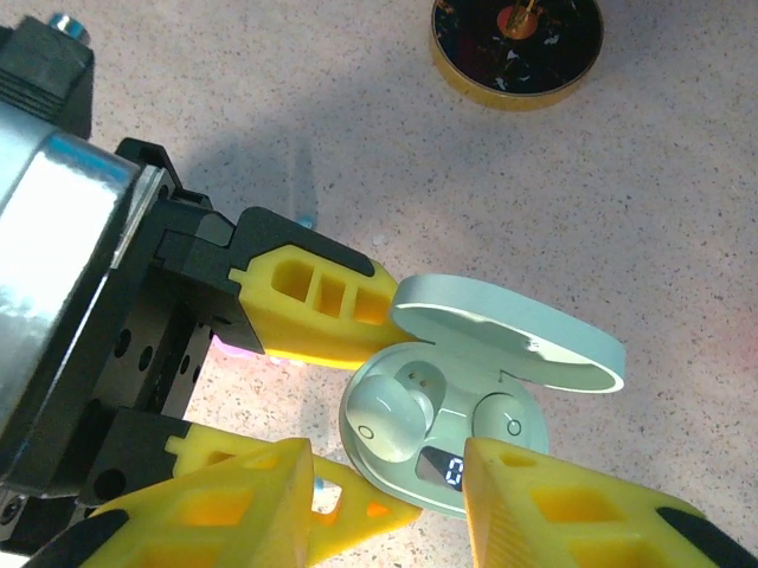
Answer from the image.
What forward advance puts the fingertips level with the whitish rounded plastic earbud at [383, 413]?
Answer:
1.7 centimetres
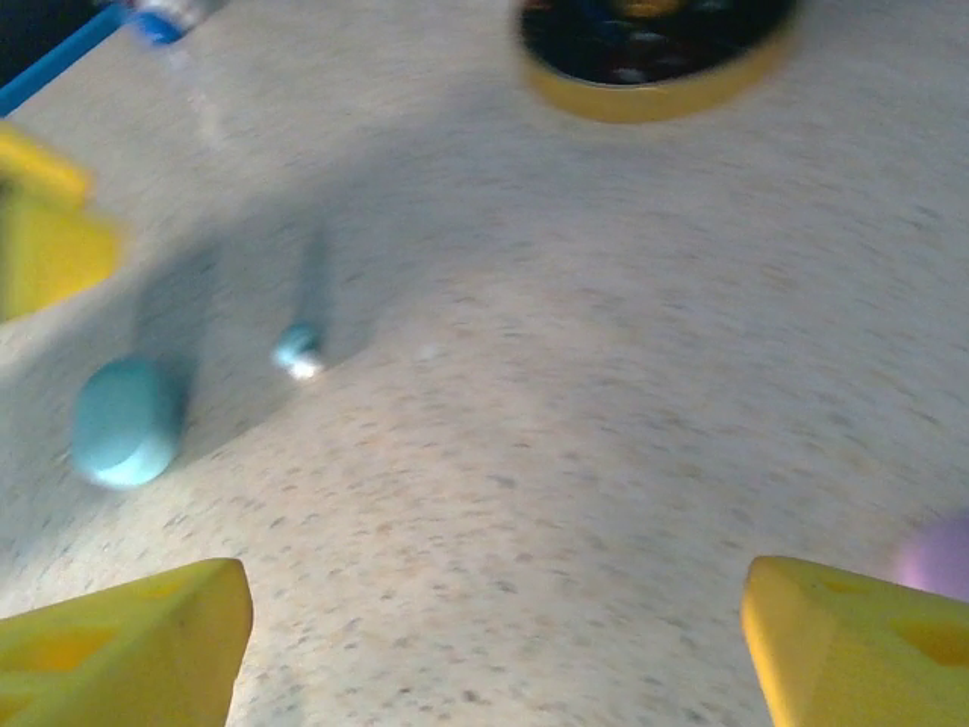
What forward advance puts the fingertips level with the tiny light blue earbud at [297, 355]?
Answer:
17.6 centimetres
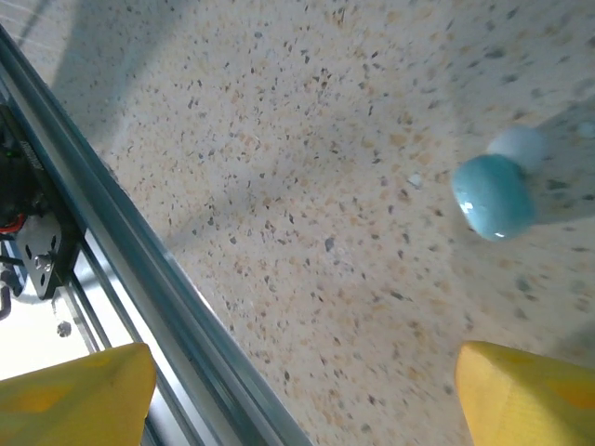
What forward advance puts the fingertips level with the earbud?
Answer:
1.1 centimetres
